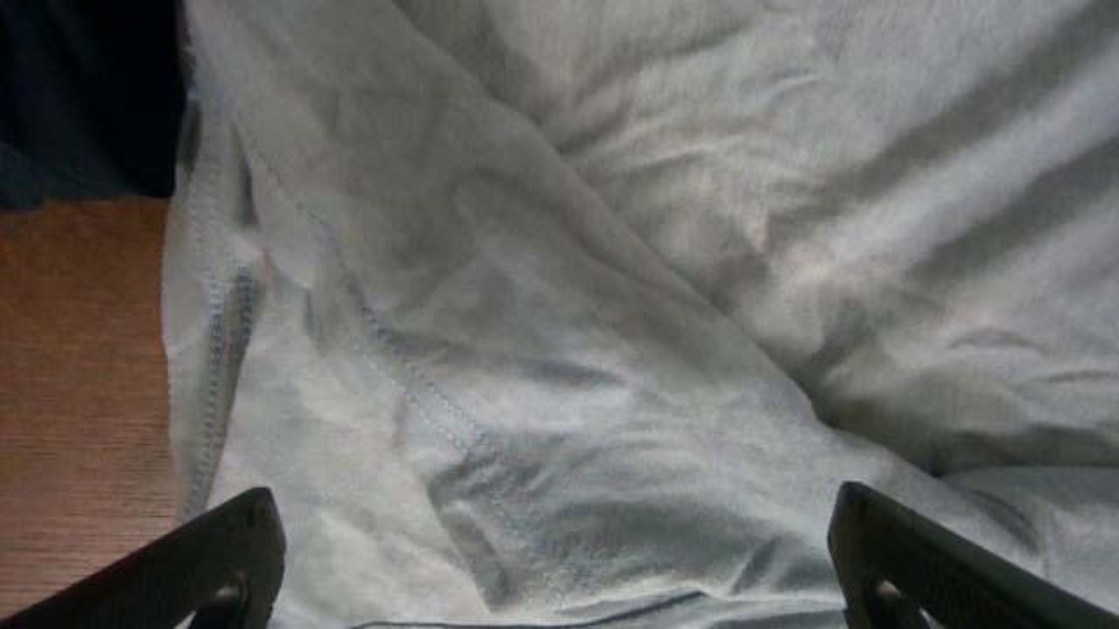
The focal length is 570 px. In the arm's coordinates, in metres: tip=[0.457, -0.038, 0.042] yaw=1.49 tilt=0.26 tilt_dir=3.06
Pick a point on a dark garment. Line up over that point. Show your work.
Dark garment: pixel (91, 79)
Where the gripper would land: (556, 423)
Error right in the picture ≈ -0.084 m
Error up in the picture ≈ 0.071 m
Picture right, in the arm's axes = (cos(yaw), sin(yaw)) = (cos(1.49), sin(1.49)) = (0.081, 0.997)
Picture up, in the arm's axes = (-sin(yaw), cos(yaw)) = (-0.997, 0.081)
Move = error right × picture right + error up × picture up = -0.084 × (0.081, 0.997) + 0.071 × (-0.997, 0.081) = (-0.078, -0.078) m
New position = tip + move = (0.457, -0.038) + (-0.078, -0.078) = (0.379, -0.116) m
Distance to move = √((-0.078)² + (-0.078)²) = 0.110 m
Already lined up (within 0.02 m)? 0.110 ≥ 0.02, so no
